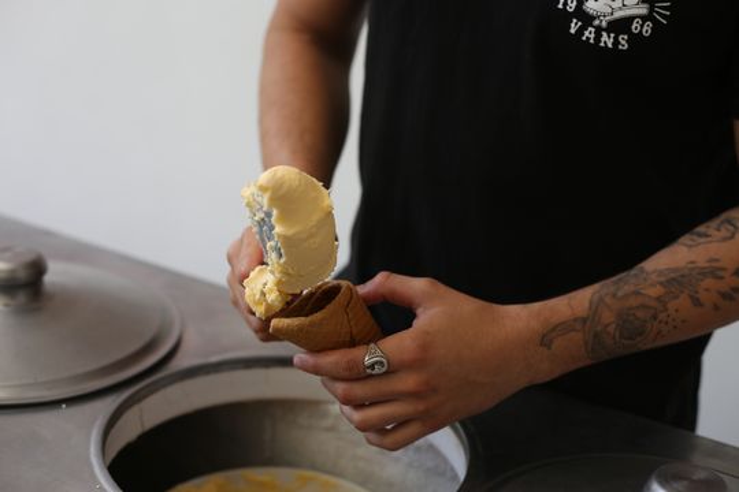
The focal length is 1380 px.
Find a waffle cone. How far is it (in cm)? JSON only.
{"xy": [326, 319], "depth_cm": 109.3}
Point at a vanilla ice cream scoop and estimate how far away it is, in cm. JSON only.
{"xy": [289, 237], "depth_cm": 105.6}
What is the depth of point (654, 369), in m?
1.425
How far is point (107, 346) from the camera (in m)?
1.301
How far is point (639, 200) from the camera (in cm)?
133.4
